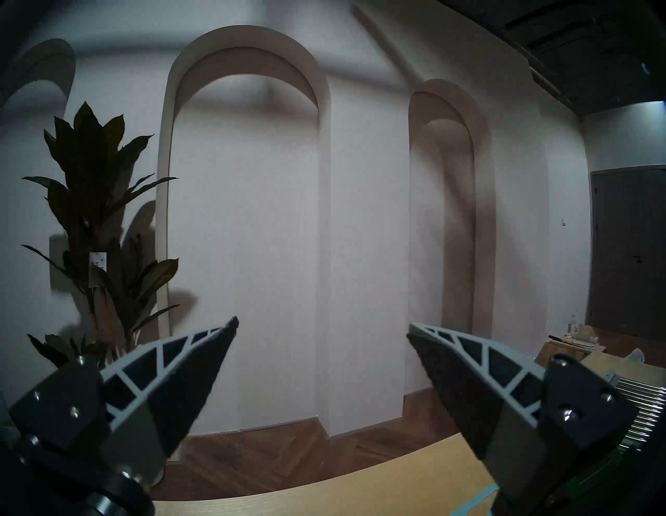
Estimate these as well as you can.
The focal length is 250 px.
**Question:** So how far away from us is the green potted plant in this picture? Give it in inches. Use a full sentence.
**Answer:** The camera sees the green potted plant at a depth of 26.5 in.

